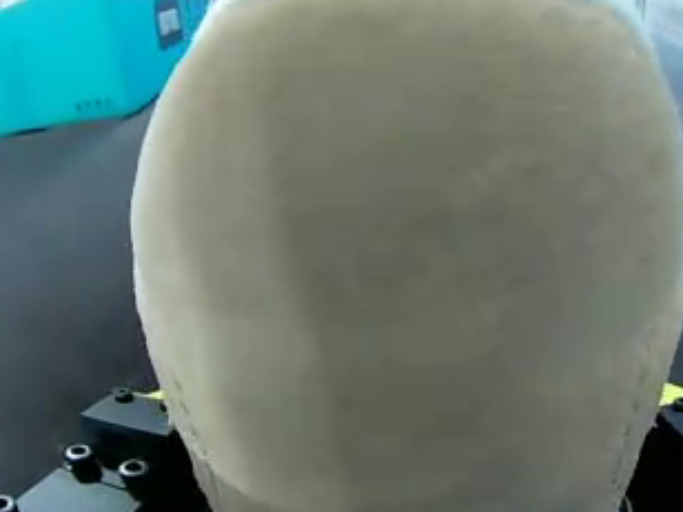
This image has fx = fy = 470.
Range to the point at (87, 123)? That's 16.1in.
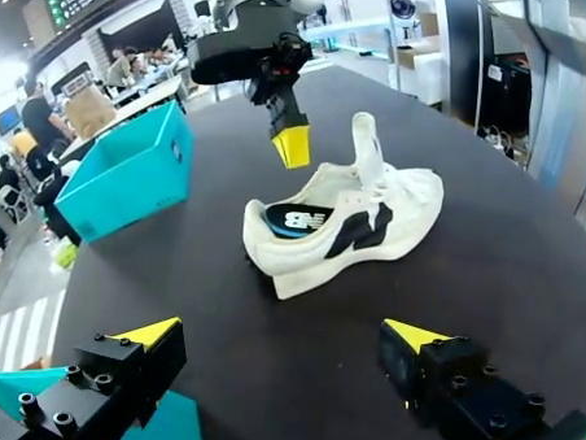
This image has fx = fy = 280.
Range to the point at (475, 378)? That's 2.2in.
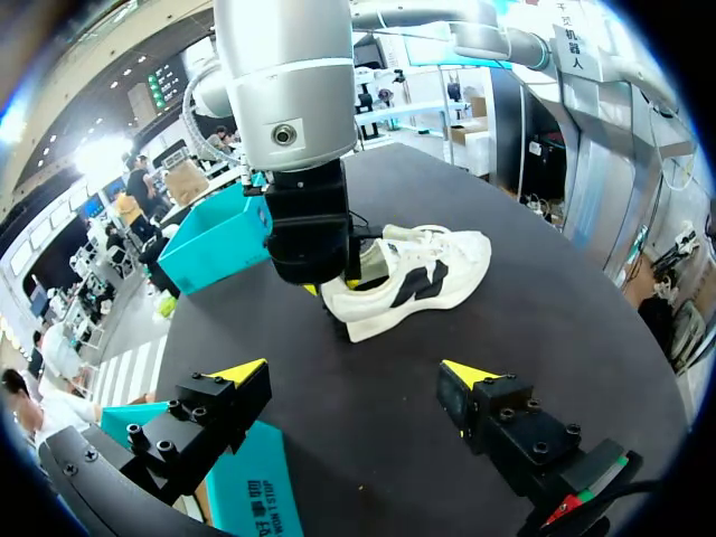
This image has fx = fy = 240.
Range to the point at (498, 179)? That's 70.9in.
